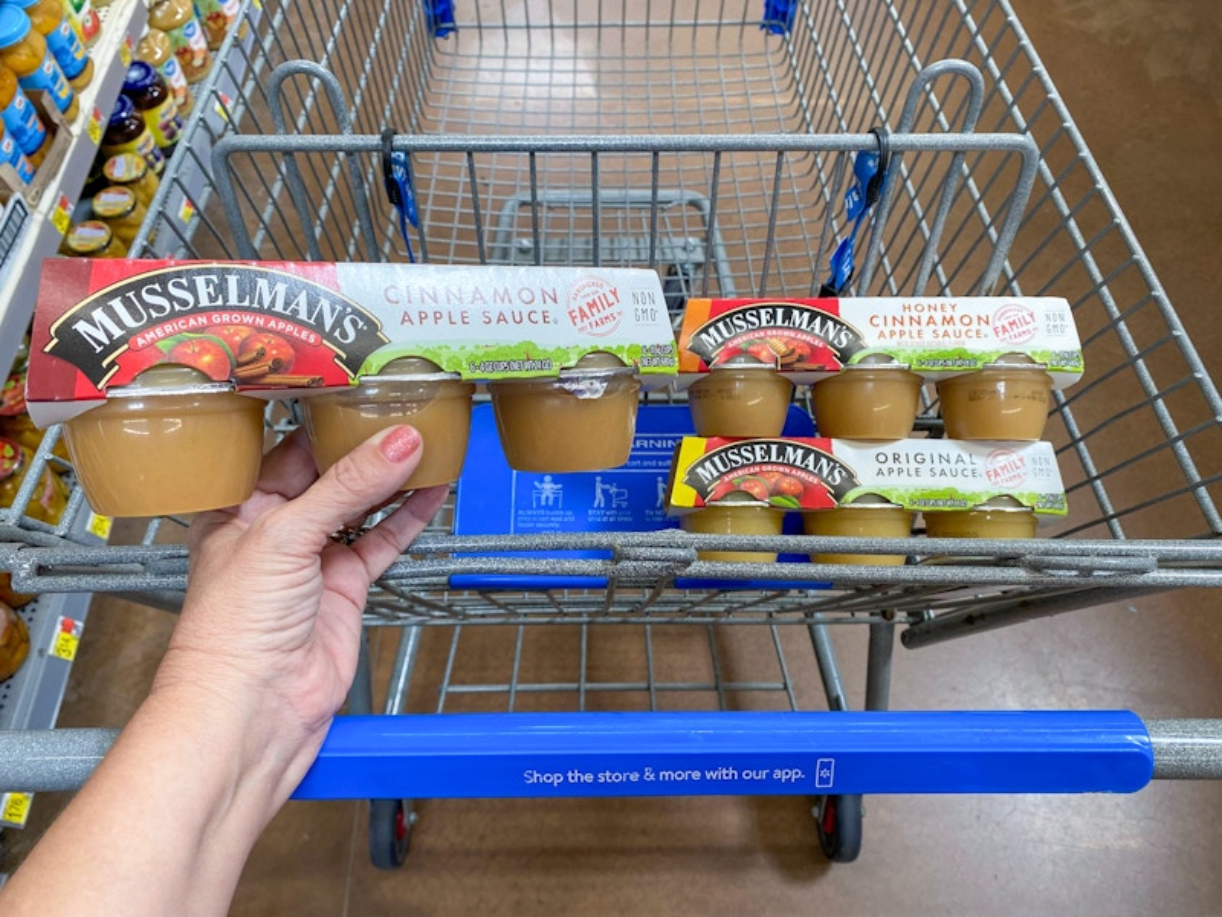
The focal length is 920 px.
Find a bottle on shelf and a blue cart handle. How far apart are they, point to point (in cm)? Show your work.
Bottle on shelf: at (153, 104), depth ≈ 102.9 cm
Blue cart handle: at (729, 754), depth ≈ 37.9 cm
Gap across the image ≈ 75.9 cm
Depth gap = 102.9 − 37.9 = 65.0 cm
Straight-line distance = √(gap across the image² + depth gap²) = √(75.9² + 65.0²) = 99.9 cm
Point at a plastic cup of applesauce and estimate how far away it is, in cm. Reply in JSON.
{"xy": [168, 445], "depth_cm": 37.1}
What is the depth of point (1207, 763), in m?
0.374
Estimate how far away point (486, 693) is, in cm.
86.0
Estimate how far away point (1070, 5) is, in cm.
148.4
